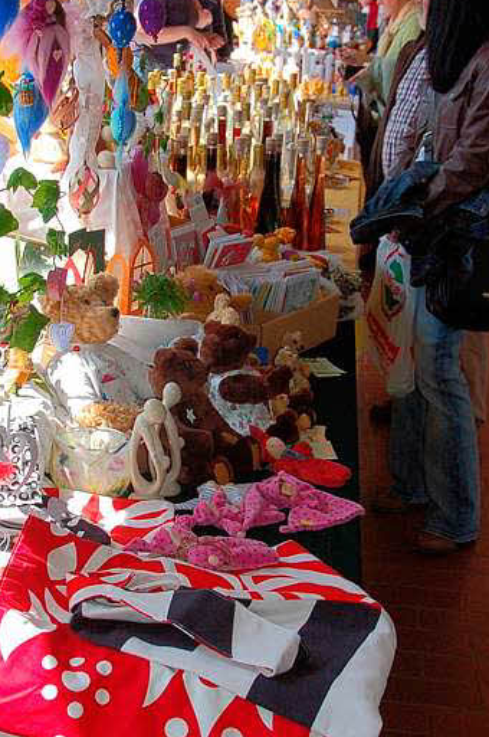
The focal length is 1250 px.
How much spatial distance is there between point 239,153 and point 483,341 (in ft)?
3.57

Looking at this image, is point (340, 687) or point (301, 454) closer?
point (340, 687)

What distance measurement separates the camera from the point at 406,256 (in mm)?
3336

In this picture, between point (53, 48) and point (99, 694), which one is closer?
point (99, 694)

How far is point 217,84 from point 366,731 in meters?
3.71

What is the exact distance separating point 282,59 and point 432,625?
5.28m

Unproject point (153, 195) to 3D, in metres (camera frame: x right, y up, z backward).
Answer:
(-0.17, 0.33, -2.39)

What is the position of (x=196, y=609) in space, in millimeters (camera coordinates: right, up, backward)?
(-52, -259, -1343)

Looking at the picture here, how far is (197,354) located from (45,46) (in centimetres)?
62

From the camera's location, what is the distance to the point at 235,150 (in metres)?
3.79

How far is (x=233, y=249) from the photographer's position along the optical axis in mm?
2956

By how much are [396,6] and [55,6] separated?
453 cm

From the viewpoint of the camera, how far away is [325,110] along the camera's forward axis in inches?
267

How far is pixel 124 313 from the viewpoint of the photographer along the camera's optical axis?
2411 millimetres

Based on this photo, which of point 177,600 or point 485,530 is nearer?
point 177,600

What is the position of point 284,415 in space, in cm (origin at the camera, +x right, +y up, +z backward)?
(7, -8, -218)

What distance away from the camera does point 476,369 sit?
4.26m

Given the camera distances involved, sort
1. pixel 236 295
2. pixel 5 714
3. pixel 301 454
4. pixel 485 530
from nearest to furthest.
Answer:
pixel 5 714, pixel 301 454, pixel 236 295, pixel 485 530

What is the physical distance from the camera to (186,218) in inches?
119

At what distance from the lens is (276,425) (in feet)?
7.08

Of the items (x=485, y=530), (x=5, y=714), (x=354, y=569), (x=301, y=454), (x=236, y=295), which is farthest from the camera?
(x=485, y=530)

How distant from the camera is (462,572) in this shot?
348 cm

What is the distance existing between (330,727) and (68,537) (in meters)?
0.38
